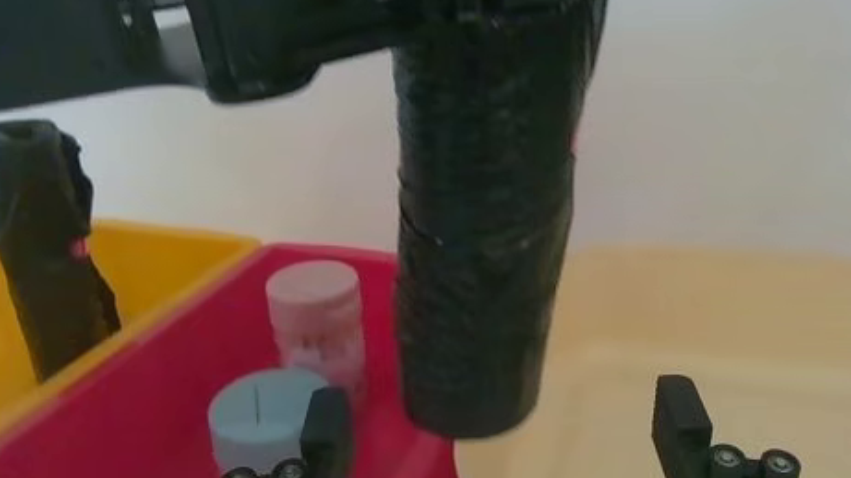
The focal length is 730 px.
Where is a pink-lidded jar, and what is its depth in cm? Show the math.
Location: (312, 296)
Edges: (275, 338), (362, 331)
Size in the image = sqrt((362 - 275)^2 + (338 - 331)^2) = 87 px
Actual size: about 4.5 cm
Depth = focal length * actual size / size in the image = 730 * 4.5 / 87 = 37.8 cm
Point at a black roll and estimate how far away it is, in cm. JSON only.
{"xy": [37, 185], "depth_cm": 37.6}
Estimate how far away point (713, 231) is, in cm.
47.6
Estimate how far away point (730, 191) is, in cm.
46.3
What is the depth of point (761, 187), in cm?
45.8
